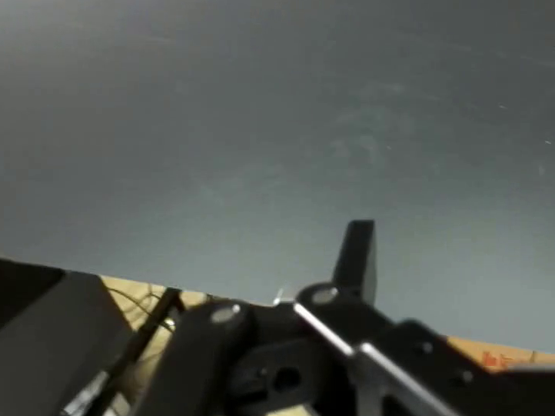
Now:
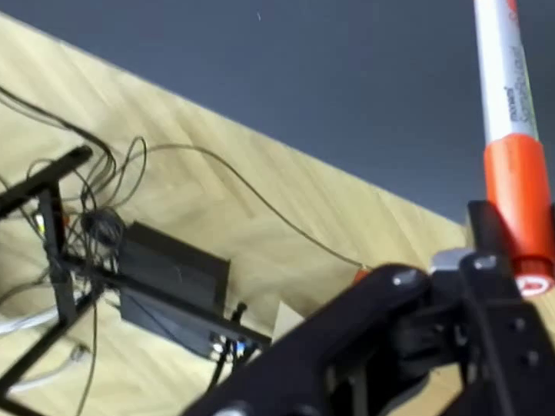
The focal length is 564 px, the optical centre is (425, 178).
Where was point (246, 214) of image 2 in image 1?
hidden
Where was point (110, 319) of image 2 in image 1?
hidden
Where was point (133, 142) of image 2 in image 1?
hidden
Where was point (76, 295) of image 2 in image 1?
hidden
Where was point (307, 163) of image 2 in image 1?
hidden
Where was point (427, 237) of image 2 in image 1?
hidden
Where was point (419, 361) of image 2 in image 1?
on the gripper
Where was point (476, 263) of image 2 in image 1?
on the gripper
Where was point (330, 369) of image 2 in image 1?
on the gripper
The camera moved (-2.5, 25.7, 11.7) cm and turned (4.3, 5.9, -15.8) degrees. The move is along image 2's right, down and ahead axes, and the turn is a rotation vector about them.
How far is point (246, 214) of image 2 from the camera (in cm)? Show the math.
In image 1: hidden, so can't triangulate
Depth by eye ≈ 171.5 cm
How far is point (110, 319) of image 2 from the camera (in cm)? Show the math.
In image 1: hidden, so can't triangulate
Depth by eye ≈ 221.4 cm
